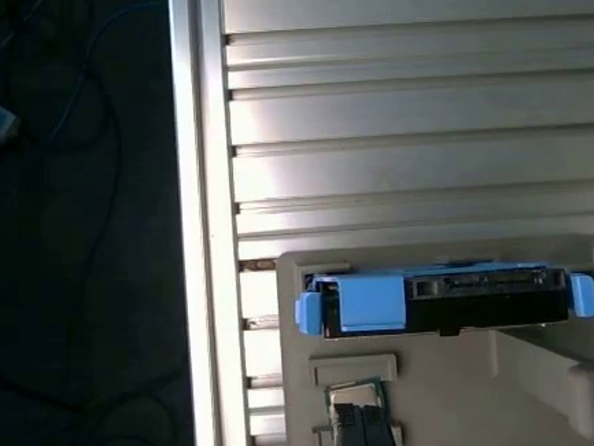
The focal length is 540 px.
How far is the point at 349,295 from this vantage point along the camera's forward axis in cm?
21.4

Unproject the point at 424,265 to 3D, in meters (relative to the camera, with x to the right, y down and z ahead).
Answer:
(0.087, 0.029, 0.367)

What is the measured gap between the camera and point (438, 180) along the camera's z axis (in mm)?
375

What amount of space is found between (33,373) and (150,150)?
54.8 cm

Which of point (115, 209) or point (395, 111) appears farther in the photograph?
point (115, 209)

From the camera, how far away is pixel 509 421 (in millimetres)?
359

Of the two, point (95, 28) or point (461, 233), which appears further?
point (95, 28)

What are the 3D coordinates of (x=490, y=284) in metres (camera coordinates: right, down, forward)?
(0.079, 0.025, 0.217)

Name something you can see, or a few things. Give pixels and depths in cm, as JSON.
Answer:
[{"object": "light grey holder", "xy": [543, 389], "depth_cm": 27.4}, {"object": "disk", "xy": [450, 298], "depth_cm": 21.7}]

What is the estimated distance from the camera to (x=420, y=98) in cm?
37.8

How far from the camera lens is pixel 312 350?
0.363 metres

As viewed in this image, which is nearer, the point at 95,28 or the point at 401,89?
the point at 401,89

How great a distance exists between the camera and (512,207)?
0.372 m

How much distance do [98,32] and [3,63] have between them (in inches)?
8.67

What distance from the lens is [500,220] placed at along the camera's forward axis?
0.372 meters

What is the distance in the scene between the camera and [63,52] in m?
1.235

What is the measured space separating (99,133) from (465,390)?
3.517 ft

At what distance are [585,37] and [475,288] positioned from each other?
26.3 centimetres
